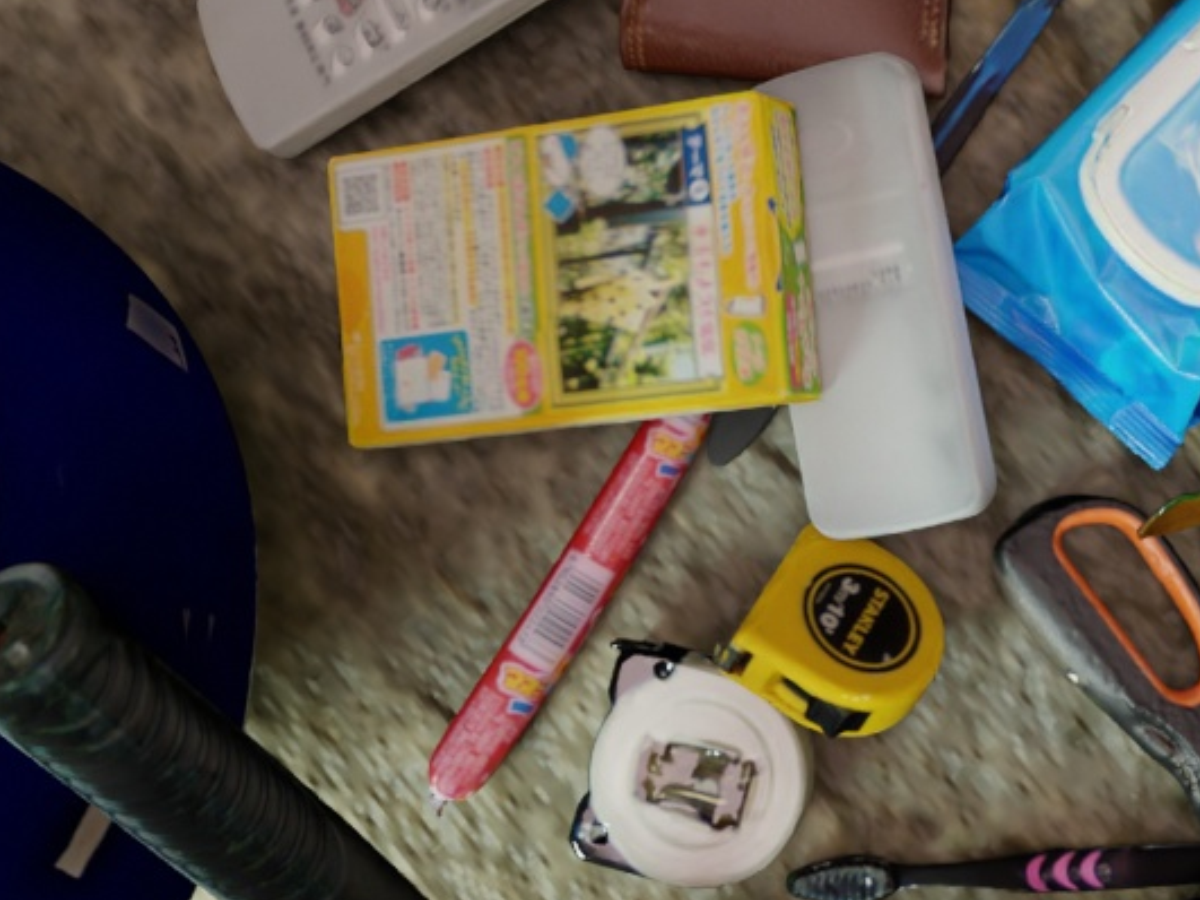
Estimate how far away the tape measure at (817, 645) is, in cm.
59.4
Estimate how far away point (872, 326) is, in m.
0.584
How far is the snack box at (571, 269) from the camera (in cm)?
59.6
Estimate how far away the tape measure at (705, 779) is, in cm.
60.0
